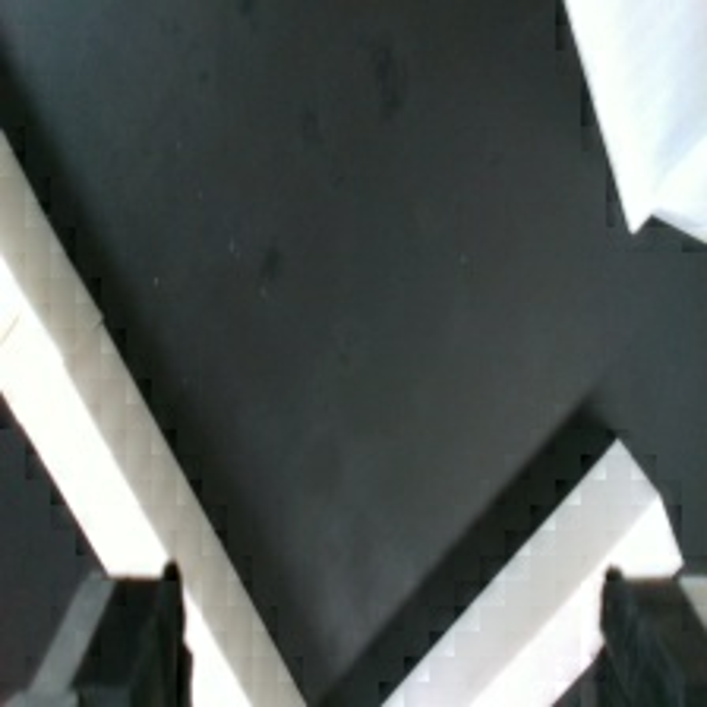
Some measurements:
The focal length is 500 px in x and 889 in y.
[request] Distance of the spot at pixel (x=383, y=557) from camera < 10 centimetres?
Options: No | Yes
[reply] No
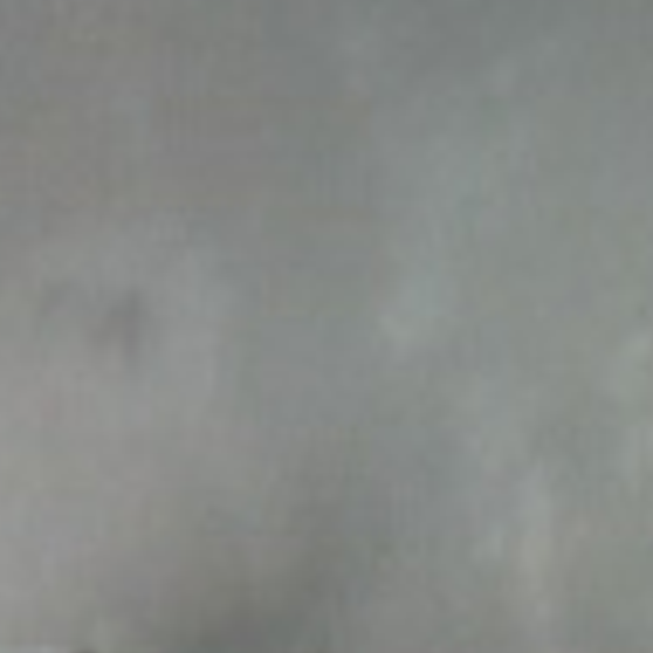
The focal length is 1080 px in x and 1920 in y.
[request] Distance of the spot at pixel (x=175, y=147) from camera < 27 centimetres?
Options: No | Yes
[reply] Yes
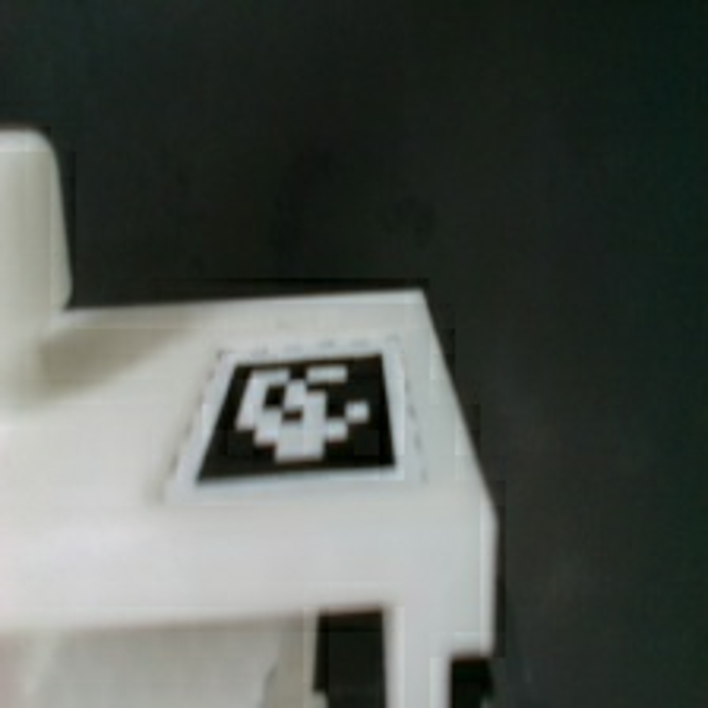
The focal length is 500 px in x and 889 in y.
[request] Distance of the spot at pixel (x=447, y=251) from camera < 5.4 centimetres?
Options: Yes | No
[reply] No
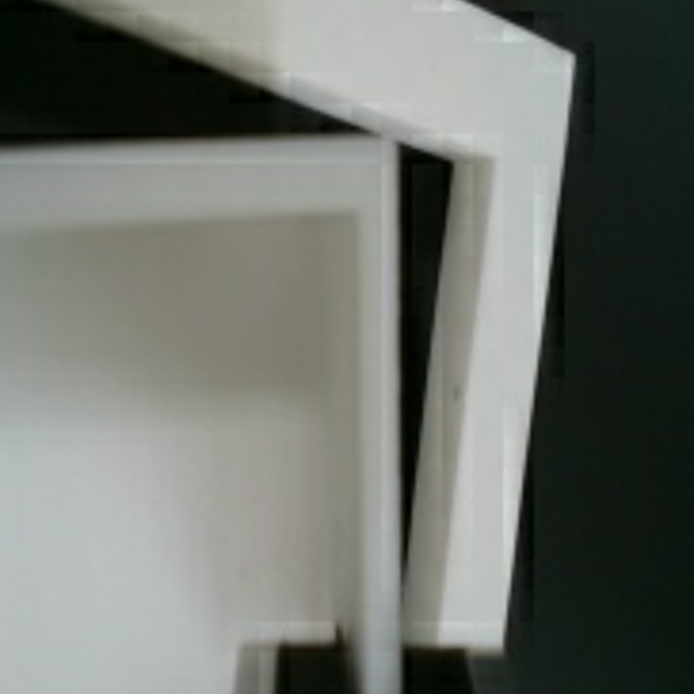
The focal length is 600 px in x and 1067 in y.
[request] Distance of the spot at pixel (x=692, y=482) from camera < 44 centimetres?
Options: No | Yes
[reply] Yes
